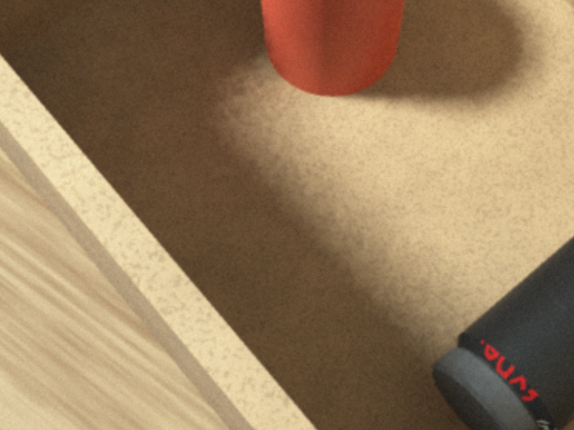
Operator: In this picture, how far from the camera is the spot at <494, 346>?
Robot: 39.7 cm
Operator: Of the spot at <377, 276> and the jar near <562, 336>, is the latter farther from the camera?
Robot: No
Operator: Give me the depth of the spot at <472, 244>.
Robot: 47.3 cm
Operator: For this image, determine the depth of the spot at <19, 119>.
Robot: 26.1 cm
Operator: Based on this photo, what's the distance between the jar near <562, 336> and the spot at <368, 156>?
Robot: 14.7 cm
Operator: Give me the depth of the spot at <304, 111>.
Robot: 50.1 cm
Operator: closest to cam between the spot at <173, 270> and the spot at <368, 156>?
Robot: The spot at <173, 270>
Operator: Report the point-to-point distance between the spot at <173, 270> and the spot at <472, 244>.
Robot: 26.0 cm
